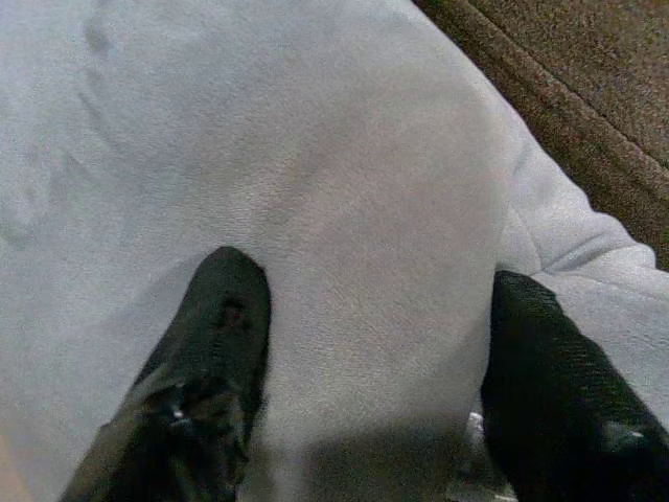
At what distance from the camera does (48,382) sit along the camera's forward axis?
121mm

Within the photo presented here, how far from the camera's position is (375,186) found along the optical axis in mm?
87

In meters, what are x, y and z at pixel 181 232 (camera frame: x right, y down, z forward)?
(-0.037, -0.004, 0.103)

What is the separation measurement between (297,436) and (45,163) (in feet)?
0.341

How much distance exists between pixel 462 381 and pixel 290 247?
4.3 cm

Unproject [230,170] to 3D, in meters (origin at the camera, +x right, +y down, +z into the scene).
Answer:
(-0.024, -0.018, 0.096)

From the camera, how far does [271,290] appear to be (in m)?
0.088

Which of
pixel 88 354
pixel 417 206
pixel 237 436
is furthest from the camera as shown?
pixel 88 354

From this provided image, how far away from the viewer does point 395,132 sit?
0.089 meters

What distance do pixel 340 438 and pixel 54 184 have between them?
0.104 meters

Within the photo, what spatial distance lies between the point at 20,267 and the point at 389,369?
4.51 inches

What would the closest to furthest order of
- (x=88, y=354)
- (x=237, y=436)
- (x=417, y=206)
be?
(x=237, y=436) < (x=417, y=206) < (x=88, y=354)

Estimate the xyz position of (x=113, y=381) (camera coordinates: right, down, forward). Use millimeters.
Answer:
(-58, 34, 110)

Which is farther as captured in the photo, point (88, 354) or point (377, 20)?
point (88, 354)

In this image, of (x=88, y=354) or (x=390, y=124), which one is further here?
(x=88, y=354)

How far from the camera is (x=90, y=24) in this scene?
0.362 ft

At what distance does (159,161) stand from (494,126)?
77 mm

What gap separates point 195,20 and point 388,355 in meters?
0.086

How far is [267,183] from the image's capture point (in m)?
0.093

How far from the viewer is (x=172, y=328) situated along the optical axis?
0.072 m

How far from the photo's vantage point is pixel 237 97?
0.094 meters

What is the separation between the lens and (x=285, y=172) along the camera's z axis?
0.091m
